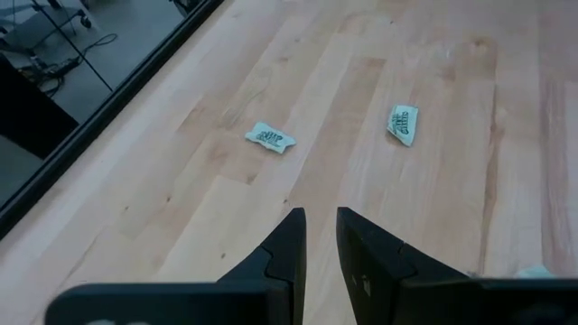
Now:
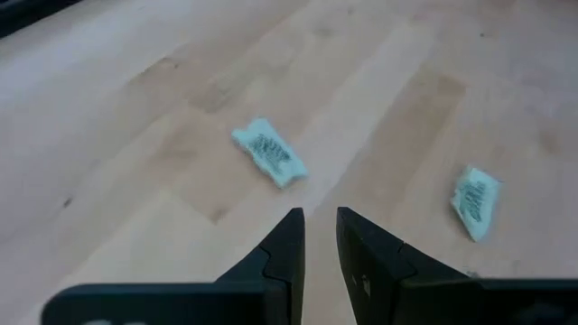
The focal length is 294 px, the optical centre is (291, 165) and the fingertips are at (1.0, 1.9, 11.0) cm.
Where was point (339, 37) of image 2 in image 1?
[294, 60]
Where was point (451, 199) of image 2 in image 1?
[387, 127]
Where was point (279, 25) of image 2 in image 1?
[255, 66]
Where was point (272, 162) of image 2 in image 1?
[272, 143]
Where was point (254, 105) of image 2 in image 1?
[252, 117]
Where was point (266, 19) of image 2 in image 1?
[246, 65]
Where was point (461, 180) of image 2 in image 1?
[391, 114]
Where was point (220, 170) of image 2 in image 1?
[244, 156]
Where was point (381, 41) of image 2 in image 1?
[322, 51]
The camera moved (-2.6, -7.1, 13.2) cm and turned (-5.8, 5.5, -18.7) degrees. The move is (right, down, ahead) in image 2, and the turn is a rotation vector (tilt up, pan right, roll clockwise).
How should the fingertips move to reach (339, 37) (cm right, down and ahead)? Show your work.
In image 1: (294, 60)
Lens distortion: small
Corrected for the turn = (294, 60) rotated by (5.8, -5.5, 18.7) degrees = (306, 28)
Parallax in x = 306 - 339 = -33 px
Pixels from centre = 306 - 291 = 15 px
Depth = (focal length * move right - pixels from centre * move ahead) / parallax = (294 * (-2.6) - 15 * 13.2) / (-33) = (-764.4 - 198) / (-33) = -962.4 / (-33) = 29.2 cm
Right of the camera = (x - centre x) * depth / focal length = (339 - 291) * 29.2 / 294 = 4.8 cm
Down from the camera = (y - centre y) * depth / focal length = (37 - 165) * 29.2 / 294 = -12.7 cm
From the fingertips = (right, down, depth) - fingertips = (4.8, -12.7, 29.2) - (1.0, 1.9, 11.0) = (3.8, -14.6, 18.2) cm
Is that point where the fingertips would close? no
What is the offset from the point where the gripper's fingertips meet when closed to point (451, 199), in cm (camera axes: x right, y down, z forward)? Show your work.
In image 1: (387, 127)
Lens distortion: small
Corrected for the turn = (387, 127) rotated by (5.8, -5.5, 18.7) degrees = (370, 126)
Parallax in x = 370 - 451 = -81 px
Pixels from centre = 370 - 291 = 79 px
Depth = (focal length * move right - pixels from centre * move ahead) / parallax = (294 * (-2.6) - 79 * 13.2) / (-81) = (-764.4 - 1042.8) / (-81) = -1807.2 / (-81) = 22.3 cm
Right of the camera = (x - centre x) * depth / focal length = (451 - 291) * 22.3 / 294 = 12.1 cm
Down from the camera = (y - centre y) * depth / focal length = (199 - 165) * 22.3 / 294 = 2.6 cm
From the fingertips = (right, down, depth) - fingertips = (12.1, 2.6, 22.3) - (1.0, 1.9, 11.0) = (11.1, 0.7, 11.3) cm
Is that point where the fingertips would close? no
